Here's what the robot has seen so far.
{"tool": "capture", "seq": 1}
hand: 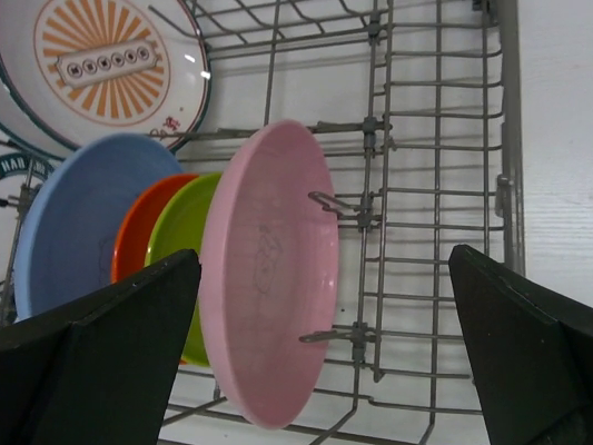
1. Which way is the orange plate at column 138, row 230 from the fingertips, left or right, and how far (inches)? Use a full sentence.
The left/right displacement of the orange plate at column 138, row 230 relative to the tool tip is 5.0 inches left.
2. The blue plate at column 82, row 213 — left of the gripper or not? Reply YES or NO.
YES
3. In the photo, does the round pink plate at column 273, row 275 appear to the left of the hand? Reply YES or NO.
YES
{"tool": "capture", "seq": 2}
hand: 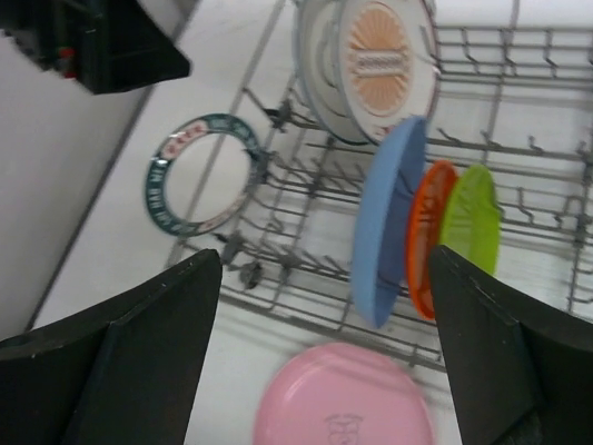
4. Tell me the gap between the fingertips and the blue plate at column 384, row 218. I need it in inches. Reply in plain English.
Distance from the fingertips to the blue plate at column 384, row 218: 6.5 inches.
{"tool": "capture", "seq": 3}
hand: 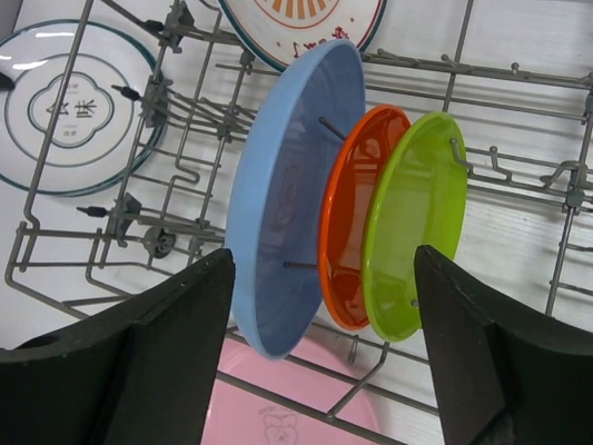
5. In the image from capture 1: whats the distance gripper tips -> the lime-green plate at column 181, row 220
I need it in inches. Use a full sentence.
The separation between the fingertips and the lime-green plate at column 181, row 220 measures 6.8 inches.
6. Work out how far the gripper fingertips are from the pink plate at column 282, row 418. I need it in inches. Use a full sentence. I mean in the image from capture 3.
Distance from the claw tips to the pink plate at column 282, row 418 is estimated at 12.2 inches.
